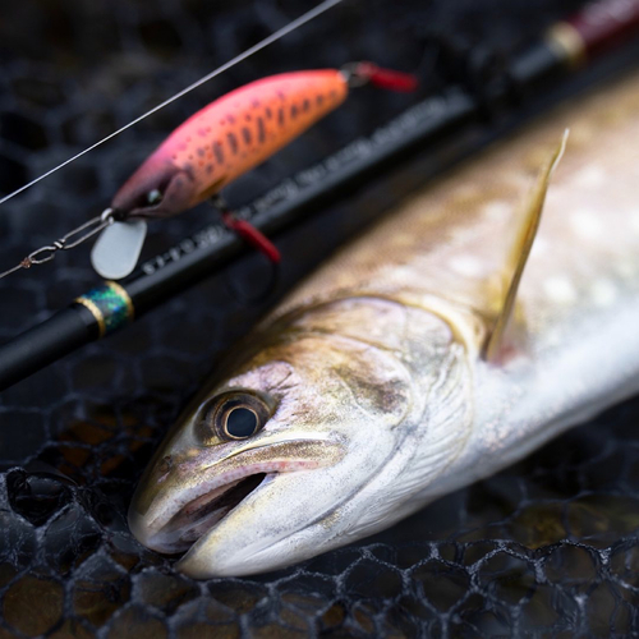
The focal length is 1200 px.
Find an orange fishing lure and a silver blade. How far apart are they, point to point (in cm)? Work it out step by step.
Orange fishing lure: at (239, 137), depth ≈ 21.3 cm
Silver blade: at (119, 249), depth ≈ 21.1 cm
Difference across the image ≈ 2.9 cm
Depth difference = 21.3 − 21.1 = 0.2 cm
Distance = √(difference across the image² + depth difference²) = √(2.9² + 0.2²) = 2.9 cm
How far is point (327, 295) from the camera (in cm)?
22.9
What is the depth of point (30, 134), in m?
0.266
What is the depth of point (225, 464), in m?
0.196
